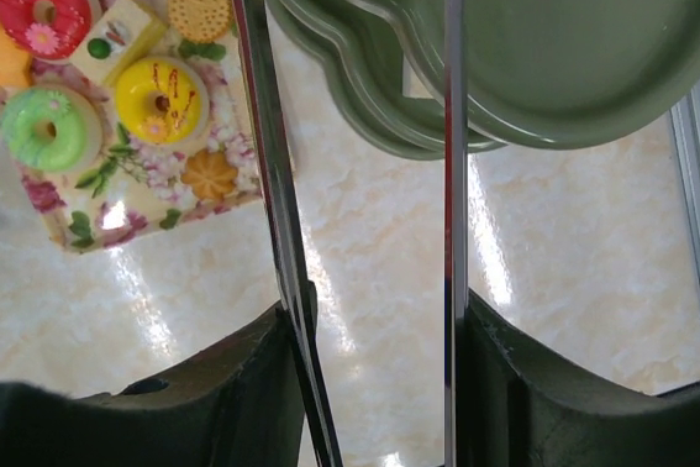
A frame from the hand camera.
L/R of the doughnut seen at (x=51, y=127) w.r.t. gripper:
left
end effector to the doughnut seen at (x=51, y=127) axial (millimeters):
221
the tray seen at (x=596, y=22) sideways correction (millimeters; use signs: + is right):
+73
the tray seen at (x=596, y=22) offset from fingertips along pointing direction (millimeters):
78
